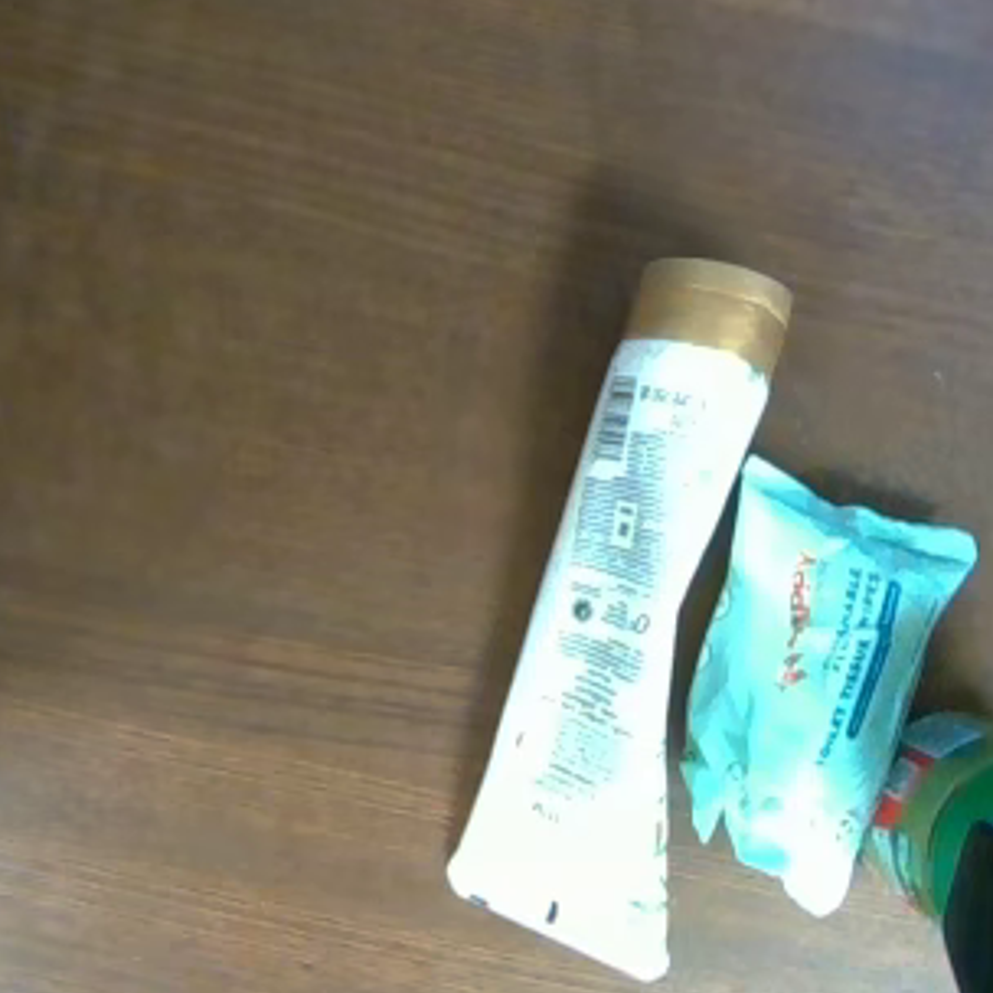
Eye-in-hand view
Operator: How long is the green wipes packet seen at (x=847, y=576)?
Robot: 11.4 centimetres
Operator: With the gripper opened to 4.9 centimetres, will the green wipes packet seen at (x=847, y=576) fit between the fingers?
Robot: No
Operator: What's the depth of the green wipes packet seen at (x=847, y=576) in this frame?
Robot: 32.0 centimetres
